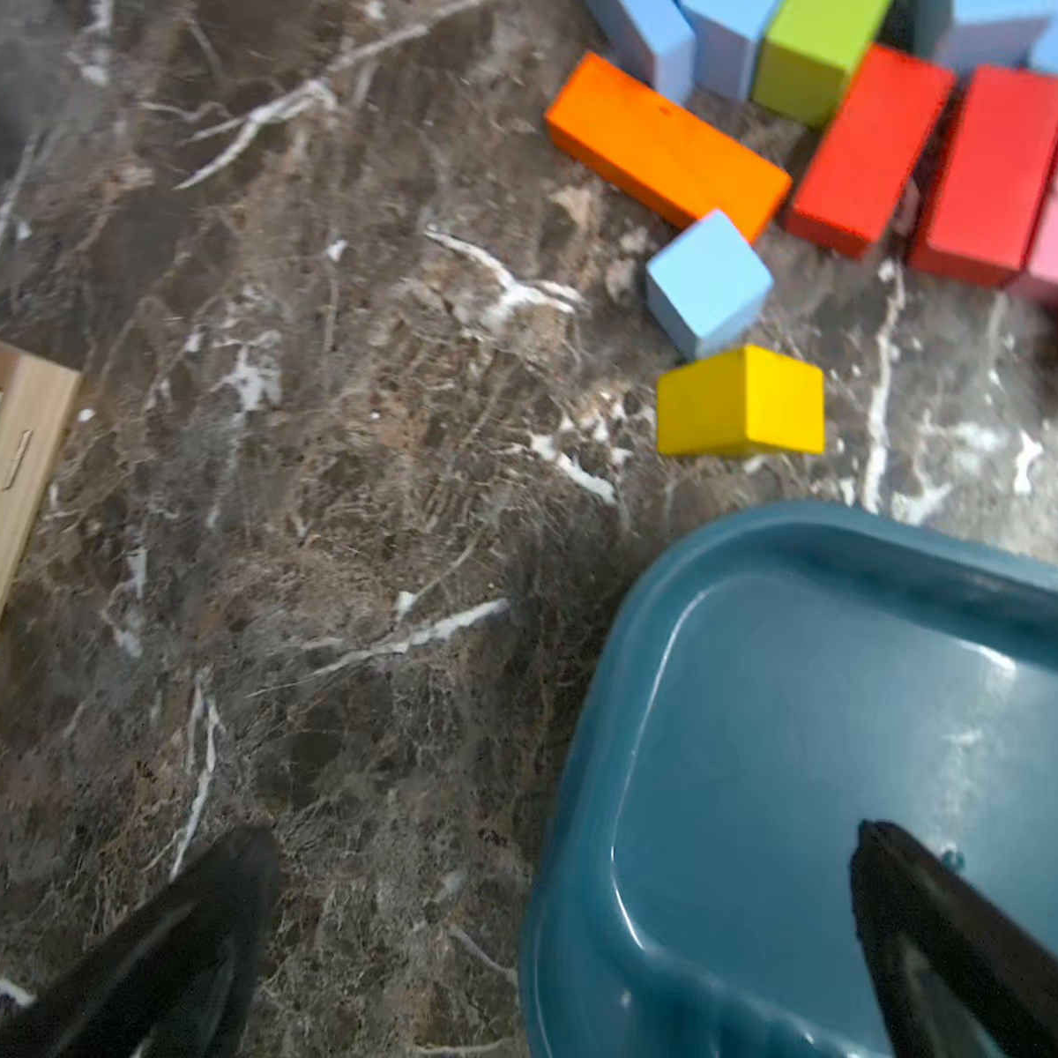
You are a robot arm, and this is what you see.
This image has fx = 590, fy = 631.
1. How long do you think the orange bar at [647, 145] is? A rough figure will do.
0.09 m
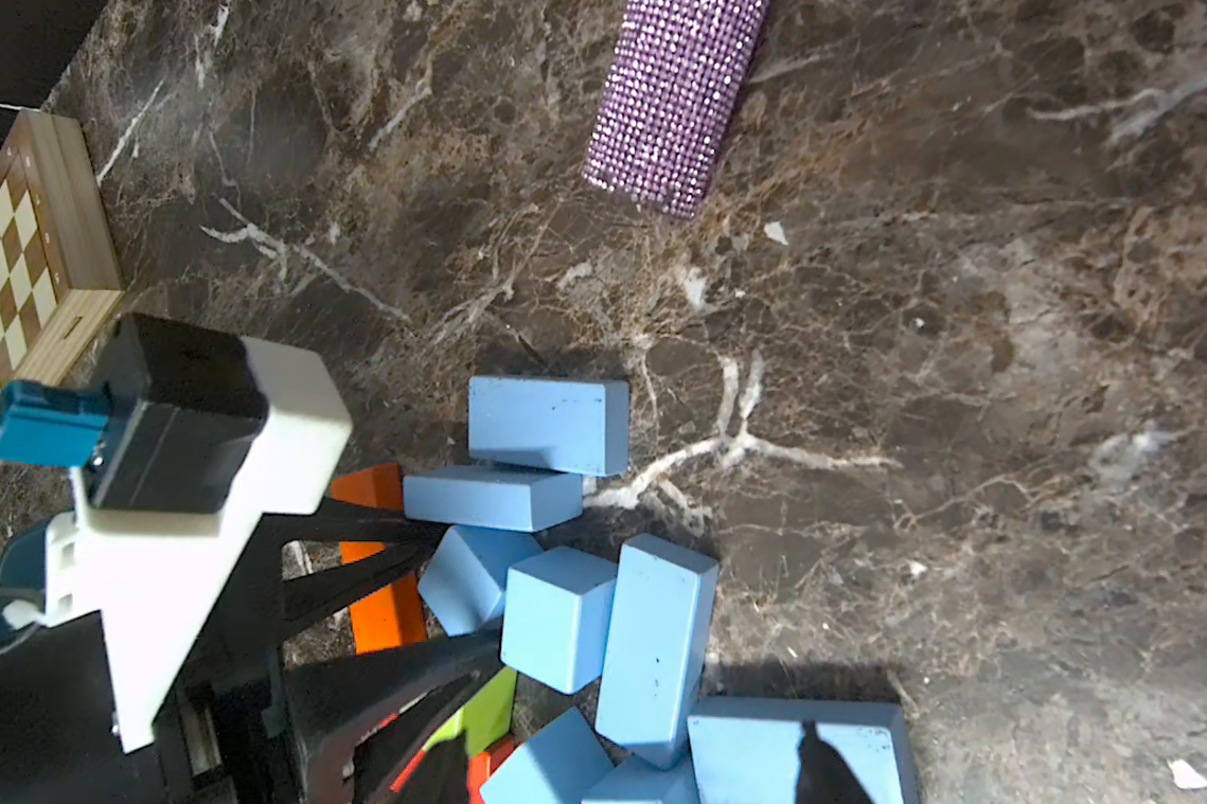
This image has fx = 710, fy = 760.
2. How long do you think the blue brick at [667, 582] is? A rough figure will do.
0.06 m
